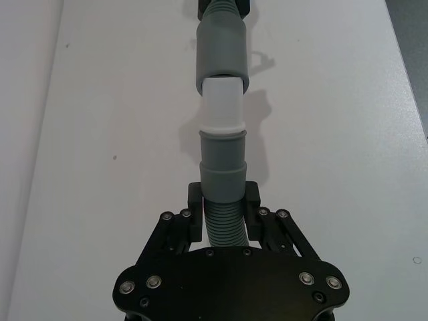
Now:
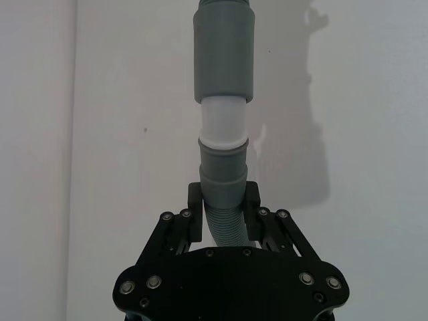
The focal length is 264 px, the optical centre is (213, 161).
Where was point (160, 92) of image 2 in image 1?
[133, 121]
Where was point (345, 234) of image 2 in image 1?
hidden
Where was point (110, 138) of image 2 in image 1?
[81, 160]
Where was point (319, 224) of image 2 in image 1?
hidden
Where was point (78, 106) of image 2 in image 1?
[50, 133]
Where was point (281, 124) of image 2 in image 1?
hidden
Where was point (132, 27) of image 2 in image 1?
[111, 69]
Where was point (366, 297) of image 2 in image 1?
hidden
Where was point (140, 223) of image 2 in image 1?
[106, 237]
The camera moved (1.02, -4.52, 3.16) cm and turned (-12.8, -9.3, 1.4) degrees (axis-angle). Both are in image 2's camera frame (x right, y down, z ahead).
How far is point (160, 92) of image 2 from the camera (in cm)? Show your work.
Match in image 1: (133, 121)
Lens distortion: small
Corrected for the turn = (133, 121) rotated by (12.8, 9.3, -1.4) degrees = (173, 62)
Parallax in y = 62 - 92 = -30 px
Pixels from centre = 62 - 161 = -99 px
Depth = (focal length × move down - pixels from centre × move ahead) / parallax = (264 × (-4.52) - (-99) × 3.16) / (-30) = (-1193.28 - (-312.84)) / (-30) = -880.44 / (-30) = 29.3 cm
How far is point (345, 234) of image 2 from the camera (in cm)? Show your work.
Match in image 1: hidden, so can't triangulate
Estimated depth ≈ 18.5 cm
